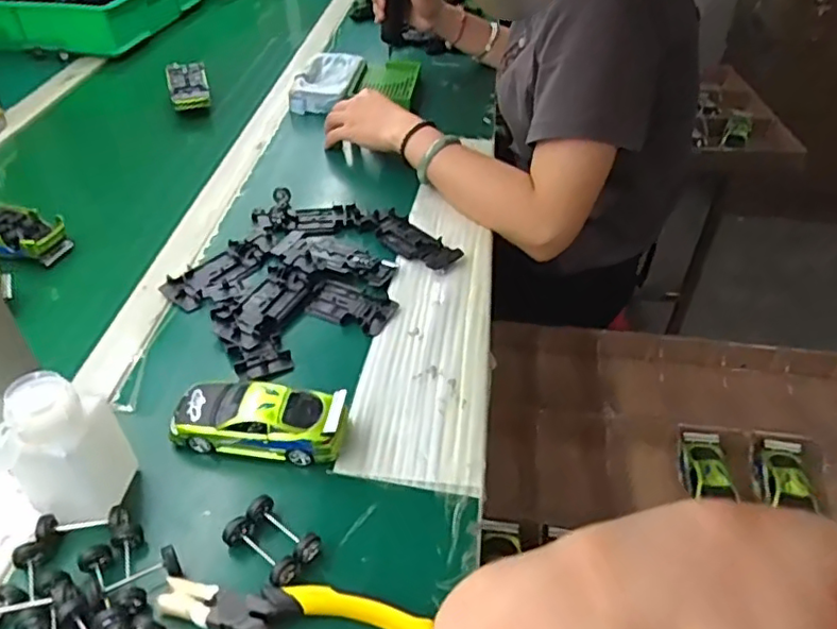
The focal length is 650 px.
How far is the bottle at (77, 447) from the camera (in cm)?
41.8
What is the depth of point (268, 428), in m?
0.47
